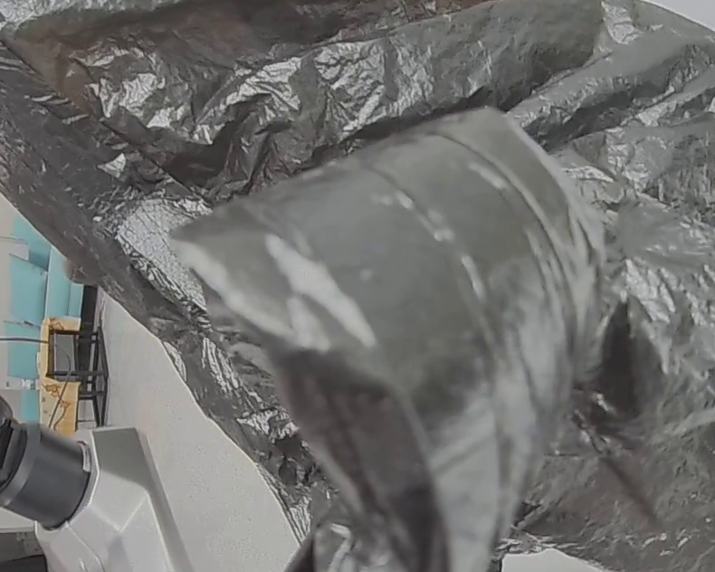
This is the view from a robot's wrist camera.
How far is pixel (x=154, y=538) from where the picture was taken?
Approx. 35.2 centimeters.
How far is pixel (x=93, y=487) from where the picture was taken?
Approx. 37.7 centimeters.
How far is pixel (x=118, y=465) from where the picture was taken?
Approx. 40.1 centimeters.
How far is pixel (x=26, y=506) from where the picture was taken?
Approx. 34.3 centimeters.
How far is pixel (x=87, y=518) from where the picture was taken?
Approx. 36.5 centimeters.
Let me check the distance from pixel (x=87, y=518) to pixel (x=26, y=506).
Approx. 5.5 centimeters.
